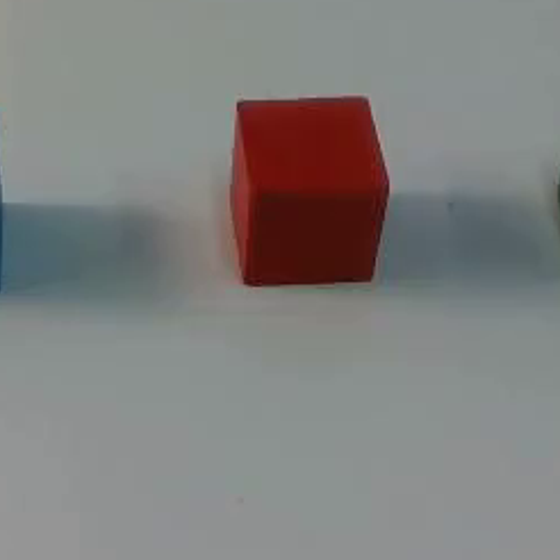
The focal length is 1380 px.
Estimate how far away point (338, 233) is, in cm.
50.7
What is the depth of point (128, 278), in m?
0.531
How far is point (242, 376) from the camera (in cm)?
49.7
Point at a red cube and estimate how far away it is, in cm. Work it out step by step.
Pixel: (306, 190)
Opposite edges: (305, 98), (313, 282)
Size in pixels = sqrt((313 - 305)^2 + (282 - 98)^2) = 184 px
True size ≈ 6.9 cm
Distance = focal length * true size / size in pixels = 1380 * 6.9 / 184 = 51.8 cm
